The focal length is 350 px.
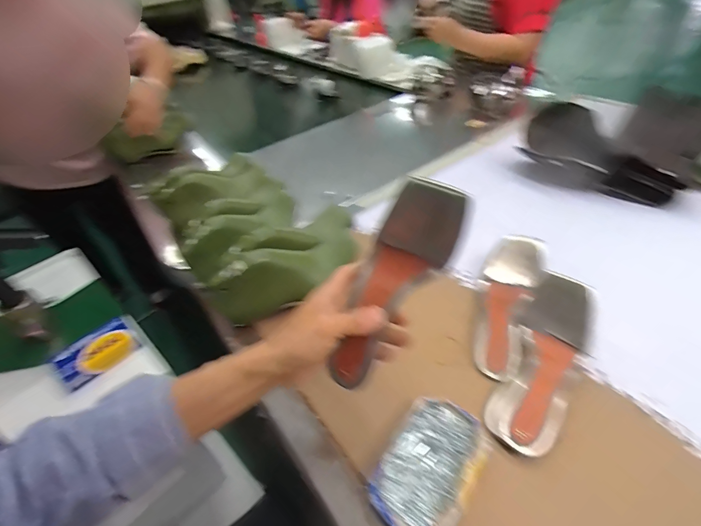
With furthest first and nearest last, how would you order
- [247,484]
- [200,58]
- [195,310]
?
[200,58], [195,310], [247,484]

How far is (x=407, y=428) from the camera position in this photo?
1.222 feet

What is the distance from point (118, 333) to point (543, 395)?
2.055 feet

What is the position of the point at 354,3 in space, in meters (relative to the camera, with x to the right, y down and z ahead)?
(0.022, -1.319, 1.783)

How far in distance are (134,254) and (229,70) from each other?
110.3 cm

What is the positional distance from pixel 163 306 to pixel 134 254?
26.8 cm

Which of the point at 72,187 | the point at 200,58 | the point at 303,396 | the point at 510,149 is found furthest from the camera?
the point at 200,58

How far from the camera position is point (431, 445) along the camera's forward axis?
1.190 feet

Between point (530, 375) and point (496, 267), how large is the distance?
0.565ft

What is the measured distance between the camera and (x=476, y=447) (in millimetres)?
346

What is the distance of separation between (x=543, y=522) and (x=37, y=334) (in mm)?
738

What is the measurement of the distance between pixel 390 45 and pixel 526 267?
1169 millimetres

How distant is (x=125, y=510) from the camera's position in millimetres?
692

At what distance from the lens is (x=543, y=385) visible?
0.380m

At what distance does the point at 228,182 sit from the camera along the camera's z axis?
0.680m

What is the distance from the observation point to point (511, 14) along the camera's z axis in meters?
1.215

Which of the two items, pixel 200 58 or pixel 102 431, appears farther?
pixel 200 58

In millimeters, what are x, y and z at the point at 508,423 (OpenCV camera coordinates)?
(164, 166, 361)

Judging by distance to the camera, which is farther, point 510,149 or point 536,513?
point 510,149

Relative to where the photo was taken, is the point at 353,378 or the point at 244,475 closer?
the point at 353,378

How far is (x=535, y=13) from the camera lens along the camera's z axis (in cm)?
121.6

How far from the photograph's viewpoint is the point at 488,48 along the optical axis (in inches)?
49.77

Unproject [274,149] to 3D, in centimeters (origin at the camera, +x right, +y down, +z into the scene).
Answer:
(-22.2, -33.1, 102.4)
